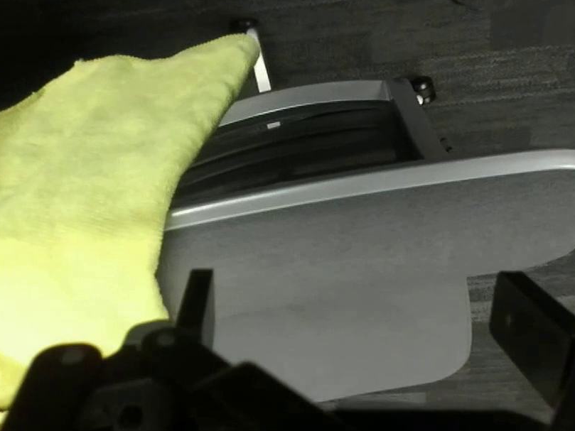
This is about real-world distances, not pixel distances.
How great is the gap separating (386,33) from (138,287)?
1.266 m

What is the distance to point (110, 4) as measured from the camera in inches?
51.01

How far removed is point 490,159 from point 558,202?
35mm

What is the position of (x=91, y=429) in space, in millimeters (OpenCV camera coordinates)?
(-38, 42, 99)

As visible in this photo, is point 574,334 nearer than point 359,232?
Yes

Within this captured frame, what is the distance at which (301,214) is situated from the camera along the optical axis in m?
0.216

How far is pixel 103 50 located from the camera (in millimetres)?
1341

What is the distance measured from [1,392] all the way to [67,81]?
0.680 feet

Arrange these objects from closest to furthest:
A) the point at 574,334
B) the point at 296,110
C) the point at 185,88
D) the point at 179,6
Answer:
the point at 574,334, the point at 185,88, the point at 296,110, the point at 179,6

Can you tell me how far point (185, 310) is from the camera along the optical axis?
0.421ft

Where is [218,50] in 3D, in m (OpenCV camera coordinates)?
(-0.036, -0.085, 0.268)

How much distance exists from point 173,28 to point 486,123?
864 millimetres

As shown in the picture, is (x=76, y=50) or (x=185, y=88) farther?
(x=76, y=50)

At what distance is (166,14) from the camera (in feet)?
4.298

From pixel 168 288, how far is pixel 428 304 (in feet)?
2.074

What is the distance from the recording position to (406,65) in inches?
54.10

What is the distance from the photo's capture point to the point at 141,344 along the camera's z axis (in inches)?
4.38

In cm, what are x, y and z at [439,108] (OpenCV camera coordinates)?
(40.3, -28.6, 141.7)

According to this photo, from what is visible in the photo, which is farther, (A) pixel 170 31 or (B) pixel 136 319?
(A) pixel 170 31

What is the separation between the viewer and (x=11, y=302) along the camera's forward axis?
227mm

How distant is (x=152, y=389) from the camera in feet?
0.353

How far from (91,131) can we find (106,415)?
19.9cm

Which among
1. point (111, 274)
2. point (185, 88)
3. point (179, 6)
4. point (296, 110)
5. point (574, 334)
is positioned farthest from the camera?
point (179, 6)
